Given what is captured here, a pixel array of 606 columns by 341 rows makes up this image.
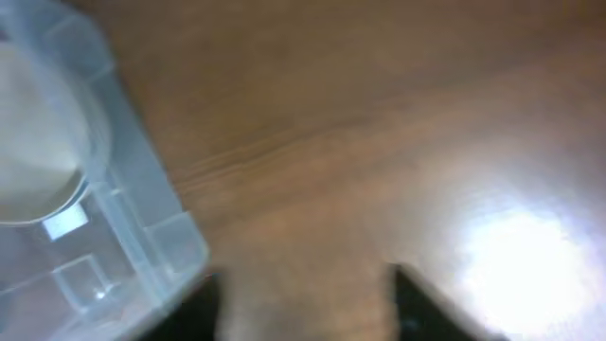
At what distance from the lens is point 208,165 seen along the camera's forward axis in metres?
0.392

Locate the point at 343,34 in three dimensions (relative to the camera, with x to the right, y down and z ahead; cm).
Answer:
(4.8, -15.2, 34.5)

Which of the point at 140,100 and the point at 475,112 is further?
the point at 140,100

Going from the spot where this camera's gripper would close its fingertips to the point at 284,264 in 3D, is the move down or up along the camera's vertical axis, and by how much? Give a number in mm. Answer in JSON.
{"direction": "down", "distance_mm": 89}

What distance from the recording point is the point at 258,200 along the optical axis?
390 millimetres

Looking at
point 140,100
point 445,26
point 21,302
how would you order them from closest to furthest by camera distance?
point 445,26 < point 140,100 < point 21,302

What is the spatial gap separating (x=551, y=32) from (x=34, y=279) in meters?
0.746

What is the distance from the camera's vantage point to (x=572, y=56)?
1.040 feet

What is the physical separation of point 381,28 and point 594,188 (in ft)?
0.955

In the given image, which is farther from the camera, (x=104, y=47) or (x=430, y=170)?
(x=104, y=47)

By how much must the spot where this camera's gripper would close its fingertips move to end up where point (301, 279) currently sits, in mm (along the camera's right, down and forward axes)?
(2, 109, 304)

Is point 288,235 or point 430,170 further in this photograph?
point 288,235

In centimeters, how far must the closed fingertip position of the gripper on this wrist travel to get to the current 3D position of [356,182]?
28.3

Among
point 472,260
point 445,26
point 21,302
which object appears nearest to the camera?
point 445,26

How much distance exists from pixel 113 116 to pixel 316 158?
26.9cm

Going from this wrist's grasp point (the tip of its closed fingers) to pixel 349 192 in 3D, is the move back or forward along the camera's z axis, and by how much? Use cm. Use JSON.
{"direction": "forward", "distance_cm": 27.8}

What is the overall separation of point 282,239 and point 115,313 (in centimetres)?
28.3

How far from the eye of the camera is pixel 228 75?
0.371m

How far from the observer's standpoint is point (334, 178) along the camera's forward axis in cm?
37.2

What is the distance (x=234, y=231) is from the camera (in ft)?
1.319

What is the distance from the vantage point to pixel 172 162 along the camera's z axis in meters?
0.399

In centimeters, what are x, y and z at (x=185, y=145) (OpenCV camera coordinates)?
(-14.7, -3.1, 39.2)

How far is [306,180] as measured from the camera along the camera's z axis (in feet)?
1.238

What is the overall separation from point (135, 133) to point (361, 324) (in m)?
0.385

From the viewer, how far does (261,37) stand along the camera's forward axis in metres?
0.358

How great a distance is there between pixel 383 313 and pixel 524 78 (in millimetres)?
318

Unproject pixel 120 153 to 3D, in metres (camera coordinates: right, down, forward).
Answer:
(-0.238, -0.021, 0.405)
